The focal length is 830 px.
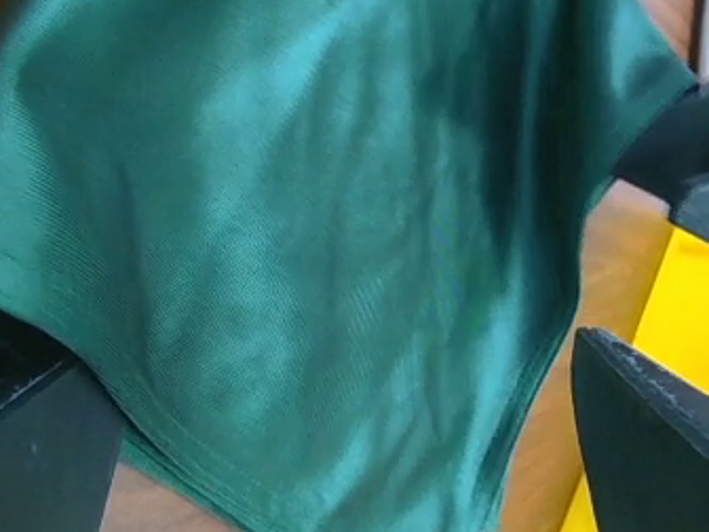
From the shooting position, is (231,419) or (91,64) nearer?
(91,64)

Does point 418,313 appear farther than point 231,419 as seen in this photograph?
Yes

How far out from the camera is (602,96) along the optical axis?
10.69 inches

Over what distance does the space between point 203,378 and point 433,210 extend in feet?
0.36

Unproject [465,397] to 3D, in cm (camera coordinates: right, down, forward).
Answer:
(4.0, 4.7, 29.5)

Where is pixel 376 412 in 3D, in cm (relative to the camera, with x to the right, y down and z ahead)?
(0.7, 4.2, 24.4)

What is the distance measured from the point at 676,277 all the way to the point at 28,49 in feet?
1.57

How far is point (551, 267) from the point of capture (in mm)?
316

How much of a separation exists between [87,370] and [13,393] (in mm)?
20

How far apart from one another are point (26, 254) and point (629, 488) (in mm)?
95

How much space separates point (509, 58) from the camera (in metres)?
0.28

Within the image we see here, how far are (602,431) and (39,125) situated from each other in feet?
0.33

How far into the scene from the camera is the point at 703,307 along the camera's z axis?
49.7 centimetres

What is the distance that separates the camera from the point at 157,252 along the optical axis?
164 mm

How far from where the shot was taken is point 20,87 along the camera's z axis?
0.13m

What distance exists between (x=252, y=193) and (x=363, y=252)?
0.171ft

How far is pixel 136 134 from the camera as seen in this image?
0.16m

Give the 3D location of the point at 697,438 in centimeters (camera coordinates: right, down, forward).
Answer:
(3.9, 1.9, 9.3)

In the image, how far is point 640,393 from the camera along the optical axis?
108mm

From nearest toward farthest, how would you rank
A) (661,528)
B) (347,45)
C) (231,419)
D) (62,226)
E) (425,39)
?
(661,528) → (62,226) → (231,419) → (347,45) → (425,39)

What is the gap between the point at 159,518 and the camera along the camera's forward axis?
7.11 inches

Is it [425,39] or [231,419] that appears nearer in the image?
[231,419]

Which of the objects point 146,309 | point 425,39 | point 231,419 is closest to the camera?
point 146,309
